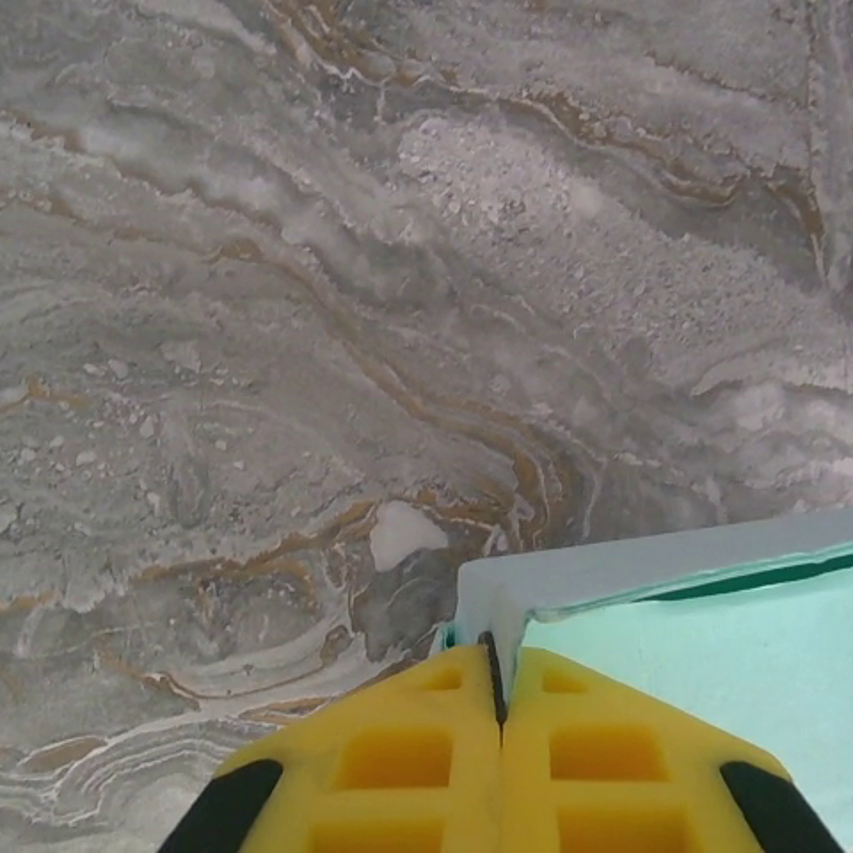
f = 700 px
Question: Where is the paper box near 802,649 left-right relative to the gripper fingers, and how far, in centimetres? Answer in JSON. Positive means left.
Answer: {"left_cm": -5.9}

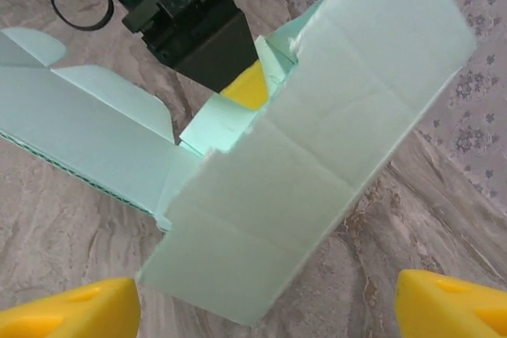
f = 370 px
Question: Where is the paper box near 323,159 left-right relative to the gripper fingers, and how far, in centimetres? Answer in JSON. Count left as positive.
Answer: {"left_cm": -1.4}

